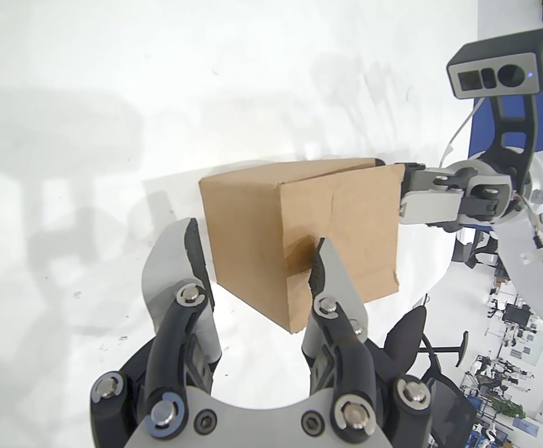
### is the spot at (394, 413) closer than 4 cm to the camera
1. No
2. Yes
1.

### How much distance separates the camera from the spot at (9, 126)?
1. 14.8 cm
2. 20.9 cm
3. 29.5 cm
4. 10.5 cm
4.

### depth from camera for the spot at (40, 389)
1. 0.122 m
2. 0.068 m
1.

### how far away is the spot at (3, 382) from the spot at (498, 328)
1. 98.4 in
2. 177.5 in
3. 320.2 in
3.

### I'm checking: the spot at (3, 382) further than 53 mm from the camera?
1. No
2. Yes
2.

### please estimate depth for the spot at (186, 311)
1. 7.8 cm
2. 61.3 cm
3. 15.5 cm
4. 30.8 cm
1.

